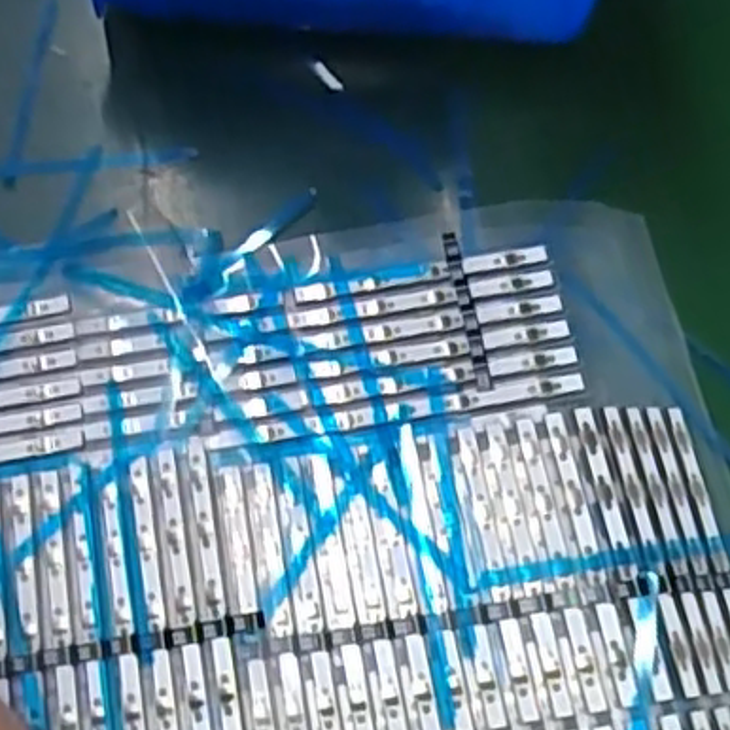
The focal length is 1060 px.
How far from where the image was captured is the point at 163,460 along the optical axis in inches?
9.19

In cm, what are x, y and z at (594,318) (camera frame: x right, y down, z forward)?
(5.4, -1.1, 25.3)

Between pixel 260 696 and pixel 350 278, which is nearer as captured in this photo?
pixel 260 696

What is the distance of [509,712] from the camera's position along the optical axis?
22.0 cm

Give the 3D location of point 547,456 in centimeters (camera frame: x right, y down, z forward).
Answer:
(3.9, 1.9, 23.7)

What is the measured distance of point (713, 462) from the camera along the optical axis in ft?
0.820

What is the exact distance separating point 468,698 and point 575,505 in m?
0.046

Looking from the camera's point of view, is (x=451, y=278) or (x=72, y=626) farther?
(x=451, y=278)

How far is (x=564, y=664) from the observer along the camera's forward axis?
8.77 inches

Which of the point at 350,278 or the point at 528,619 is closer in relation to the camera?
the point at 528,619

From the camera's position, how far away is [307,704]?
0.221m

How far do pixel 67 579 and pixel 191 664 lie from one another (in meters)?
0.032

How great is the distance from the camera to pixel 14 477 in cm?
23.2

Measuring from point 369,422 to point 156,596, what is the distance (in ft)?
0.196

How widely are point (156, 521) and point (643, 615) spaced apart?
10.3 centimetres

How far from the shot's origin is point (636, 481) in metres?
0.238

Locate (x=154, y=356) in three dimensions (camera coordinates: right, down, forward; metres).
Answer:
(-0.050, -0.002, 0.245)

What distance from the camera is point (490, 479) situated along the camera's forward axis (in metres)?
0.237

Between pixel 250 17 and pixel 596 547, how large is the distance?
0.519ft

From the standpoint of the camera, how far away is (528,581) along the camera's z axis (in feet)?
0.745
